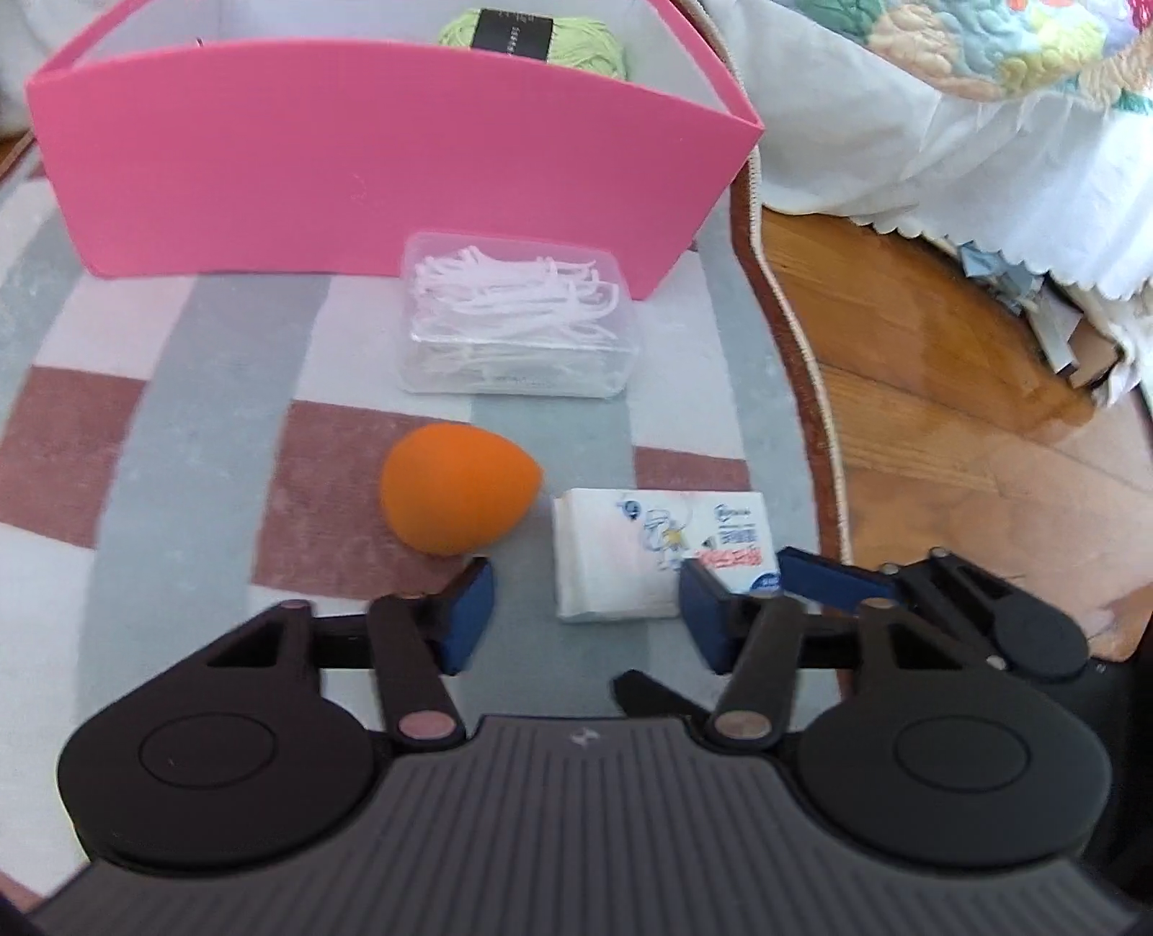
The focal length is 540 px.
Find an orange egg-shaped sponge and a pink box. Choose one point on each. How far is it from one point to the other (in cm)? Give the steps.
Orange egg-shaped sponge: pixel (458, 485), depth ≈ 14.6 cm
Pink box: pixel (206, 135), depth ≈ 12.6 cm
Gap in the image plane ≈ 14.9 cm
Depth gap = 14.6 - 12.6 = 2.0 cm
Total distance = sqrt(gap in the image plane^2 + depth gap^2) = sqrt(14.9^2 + 2.0^2) = 15.0 cm
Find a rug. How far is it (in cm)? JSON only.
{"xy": [198, 437], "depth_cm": 15.4}
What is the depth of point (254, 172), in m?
0.15
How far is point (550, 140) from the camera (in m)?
0.16
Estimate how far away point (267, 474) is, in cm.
15.8
